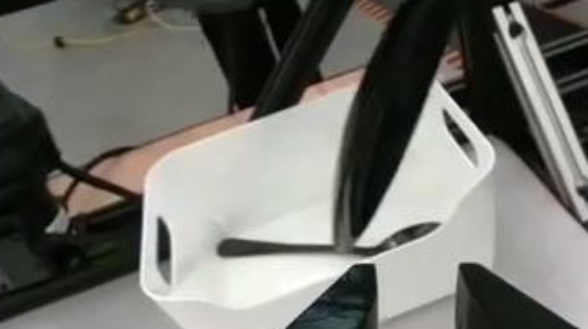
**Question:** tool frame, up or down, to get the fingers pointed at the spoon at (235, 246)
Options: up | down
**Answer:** down

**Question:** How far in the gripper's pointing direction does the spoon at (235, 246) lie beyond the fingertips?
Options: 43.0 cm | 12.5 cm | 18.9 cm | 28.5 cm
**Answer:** 28.5 cm

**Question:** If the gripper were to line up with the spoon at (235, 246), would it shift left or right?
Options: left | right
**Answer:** left

